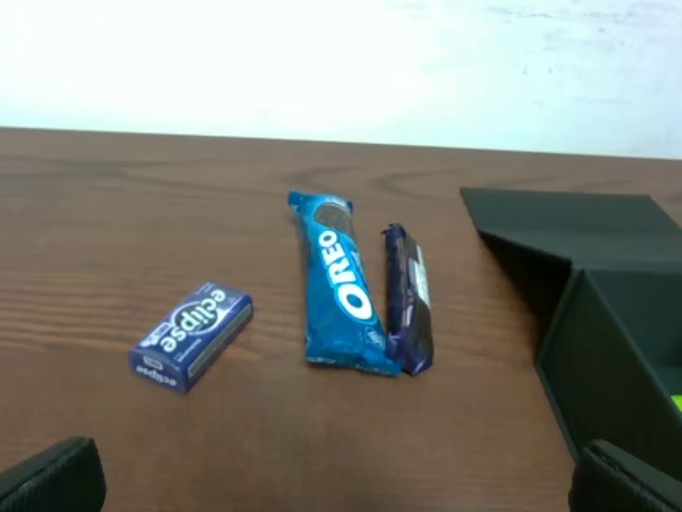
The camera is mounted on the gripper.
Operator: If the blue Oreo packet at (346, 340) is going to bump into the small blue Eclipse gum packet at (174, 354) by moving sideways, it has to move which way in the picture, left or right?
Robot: left
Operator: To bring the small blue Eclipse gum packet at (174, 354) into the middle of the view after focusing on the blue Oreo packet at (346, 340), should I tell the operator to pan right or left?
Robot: left
